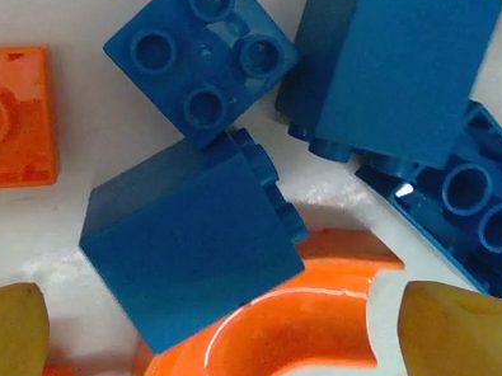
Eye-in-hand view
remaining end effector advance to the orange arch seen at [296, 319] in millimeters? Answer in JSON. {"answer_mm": 30}
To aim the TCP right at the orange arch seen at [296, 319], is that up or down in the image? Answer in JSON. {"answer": "down"}
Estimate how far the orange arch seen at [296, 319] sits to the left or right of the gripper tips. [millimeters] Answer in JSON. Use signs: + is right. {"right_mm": 21}
